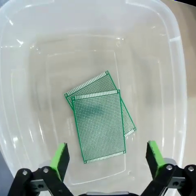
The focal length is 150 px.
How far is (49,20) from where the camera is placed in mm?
159

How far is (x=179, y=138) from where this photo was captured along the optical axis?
0.565 ft

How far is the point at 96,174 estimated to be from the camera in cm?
25.4

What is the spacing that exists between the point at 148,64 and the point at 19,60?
0.202 metres

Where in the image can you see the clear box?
[174,61]

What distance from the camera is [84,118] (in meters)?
0.234

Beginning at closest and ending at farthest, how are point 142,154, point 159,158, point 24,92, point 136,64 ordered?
point 159,158
point 24,92
point 136,64
point 142,154

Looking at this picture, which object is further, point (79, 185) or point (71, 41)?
point (79, 185)

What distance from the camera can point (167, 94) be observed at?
0.183 meters

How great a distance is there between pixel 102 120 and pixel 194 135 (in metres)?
0.264

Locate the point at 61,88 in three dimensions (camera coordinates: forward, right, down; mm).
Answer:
(220, -56, -15)

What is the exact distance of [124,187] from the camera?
0.276 metres

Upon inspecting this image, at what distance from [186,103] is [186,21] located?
0.781 feet

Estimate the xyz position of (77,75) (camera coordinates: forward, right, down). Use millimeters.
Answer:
(224, -31, -35)

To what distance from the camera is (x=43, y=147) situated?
8.78 inches

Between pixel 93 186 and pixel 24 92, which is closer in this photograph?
pixel 24 92

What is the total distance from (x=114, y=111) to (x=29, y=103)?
13.9 centimetres

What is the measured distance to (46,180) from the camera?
8.8 cm
